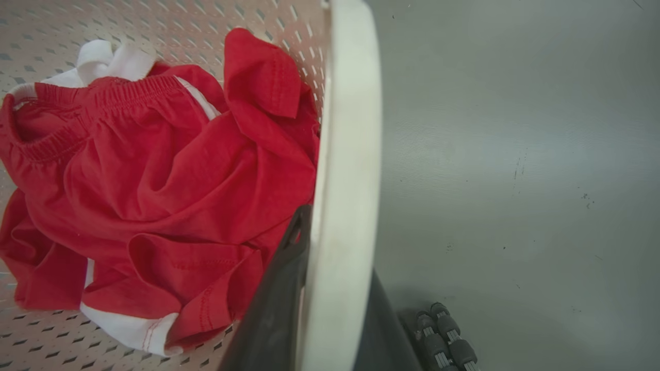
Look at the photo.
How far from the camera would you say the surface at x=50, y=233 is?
Maybe 6.0 inches.
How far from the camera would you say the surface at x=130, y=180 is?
Maybe 5.8 inches.
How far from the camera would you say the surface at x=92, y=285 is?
Maybe 6.1 inches.
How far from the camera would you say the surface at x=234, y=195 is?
Maybe 5.8 inches.
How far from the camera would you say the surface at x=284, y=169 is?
Maybe 6.1 inches.
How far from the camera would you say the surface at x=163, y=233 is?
Maybe 5.6 inches.
